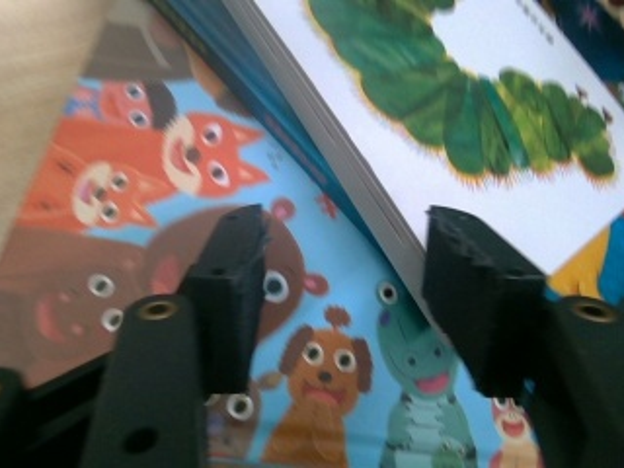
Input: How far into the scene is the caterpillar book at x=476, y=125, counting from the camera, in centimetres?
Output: 14.3 centimetres.
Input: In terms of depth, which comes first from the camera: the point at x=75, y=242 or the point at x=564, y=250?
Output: The point at x=75, y=242.
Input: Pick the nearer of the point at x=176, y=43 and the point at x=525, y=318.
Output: The point at x=525, y=318.
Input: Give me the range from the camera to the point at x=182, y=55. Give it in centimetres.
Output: 14.0 centimetres.
